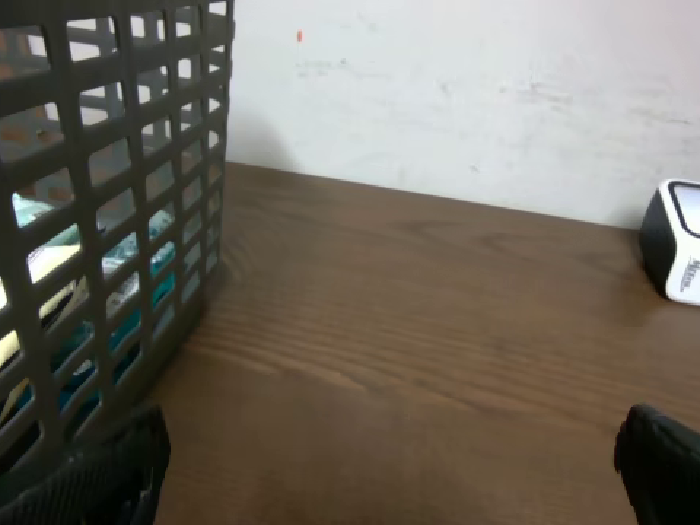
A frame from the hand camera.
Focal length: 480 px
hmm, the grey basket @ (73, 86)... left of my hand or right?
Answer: It's left for the grey basket.
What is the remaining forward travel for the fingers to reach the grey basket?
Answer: The grey basket is 9.5 cm ahead.
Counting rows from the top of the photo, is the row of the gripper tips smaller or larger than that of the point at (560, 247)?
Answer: The row number is larger for the gripper tips.
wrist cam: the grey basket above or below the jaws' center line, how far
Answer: Go 5.6 cm up.
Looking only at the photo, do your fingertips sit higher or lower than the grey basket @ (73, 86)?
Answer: The fingertips are lower in the photo.
